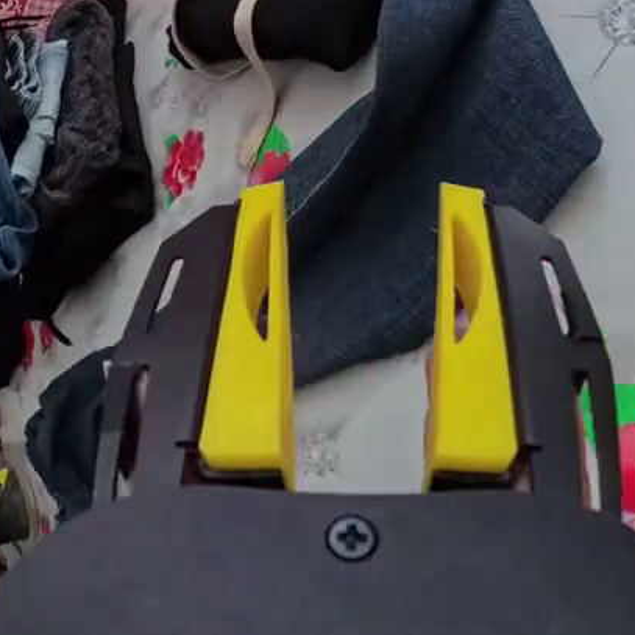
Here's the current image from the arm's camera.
distance between point (131,278) and point (50,230) (centimeters):
13.4
point (50,230) distance from lens (centimeters):
53.8
far object point (188,546) vs point (202,334):
point (202,334)
range to point (446,86) (centimeters):
25.2
front-most of point (476,393), point (131,278):
point (476,393)
